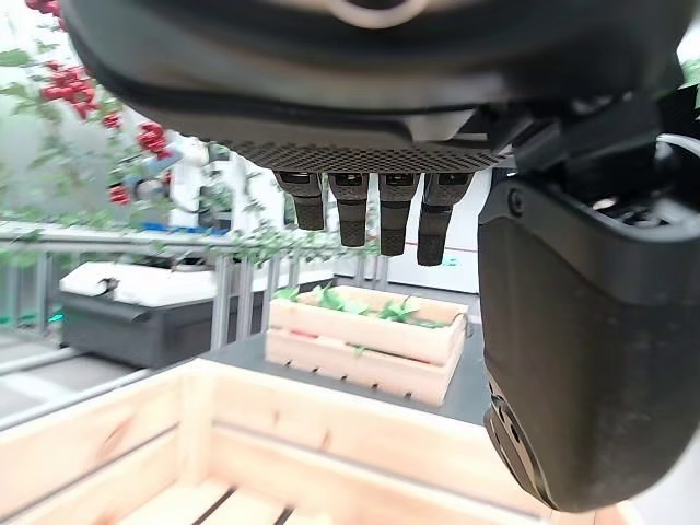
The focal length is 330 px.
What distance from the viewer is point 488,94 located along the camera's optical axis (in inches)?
2.03

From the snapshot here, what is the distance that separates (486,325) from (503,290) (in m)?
0.015

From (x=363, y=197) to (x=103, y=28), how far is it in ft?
0.351

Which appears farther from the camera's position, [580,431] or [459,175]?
[459,175]

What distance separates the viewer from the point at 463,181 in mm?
110

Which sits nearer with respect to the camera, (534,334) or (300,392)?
(534,334)

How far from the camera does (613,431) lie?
6.2 centimetres

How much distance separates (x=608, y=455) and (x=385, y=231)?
117mm

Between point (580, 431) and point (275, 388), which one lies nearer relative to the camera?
point (580, 431)

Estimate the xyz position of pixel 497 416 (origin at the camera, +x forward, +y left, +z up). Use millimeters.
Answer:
(98, -39, -42)

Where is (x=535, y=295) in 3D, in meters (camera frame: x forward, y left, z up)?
(0.069, -0.035, -0.004)

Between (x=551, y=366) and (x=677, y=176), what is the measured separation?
0.135ft

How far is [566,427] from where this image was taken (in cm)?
6.9

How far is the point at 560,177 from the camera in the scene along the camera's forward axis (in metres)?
0.061

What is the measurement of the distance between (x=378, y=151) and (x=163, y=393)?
1.331ft

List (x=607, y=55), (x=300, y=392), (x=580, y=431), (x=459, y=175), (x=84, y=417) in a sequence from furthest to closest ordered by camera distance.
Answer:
(x=300, y=392), (x=84, y=417), (x=459, y=175), (x=580, y=431), (x=607, y=55)

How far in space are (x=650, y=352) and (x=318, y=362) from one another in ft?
2.298

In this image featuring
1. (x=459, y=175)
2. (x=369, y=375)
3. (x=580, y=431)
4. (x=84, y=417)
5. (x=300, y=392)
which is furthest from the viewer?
(x=369, y=375)

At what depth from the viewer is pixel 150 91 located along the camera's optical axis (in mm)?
52

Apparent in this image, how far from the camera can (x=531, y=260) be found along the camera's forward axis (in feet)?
0.223

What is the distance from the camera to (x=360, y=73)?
49 mm

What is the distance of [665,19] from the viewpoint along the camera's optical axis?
4.1cm

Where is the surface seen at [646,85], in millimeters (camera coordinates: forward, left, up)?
(50, -43, 29)
